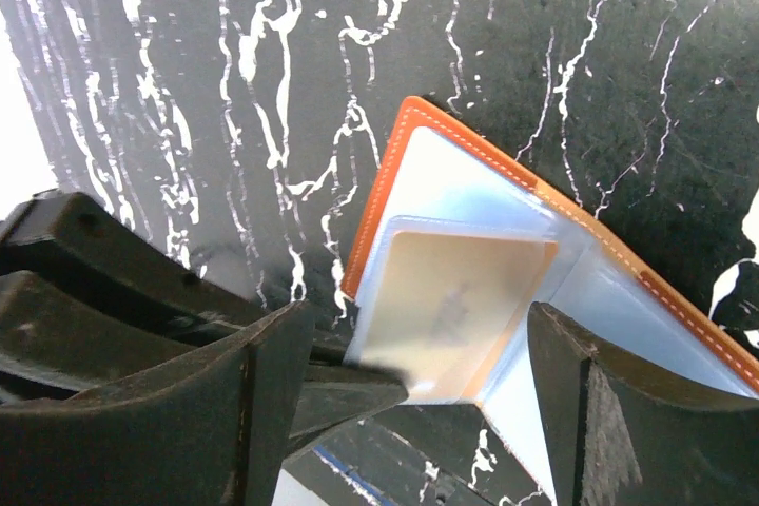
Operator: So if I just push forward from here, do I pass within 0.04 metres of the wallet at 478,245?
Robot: Yes.
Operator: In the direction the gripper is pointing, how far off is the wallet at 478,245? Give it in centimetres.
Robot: 1.0 centimetres.
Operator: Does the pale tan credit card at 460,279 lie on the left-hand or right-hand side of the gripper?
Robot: Right.
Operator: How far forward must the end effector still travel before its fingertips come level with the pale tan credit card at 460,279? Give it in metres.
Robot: 0.006 metres.
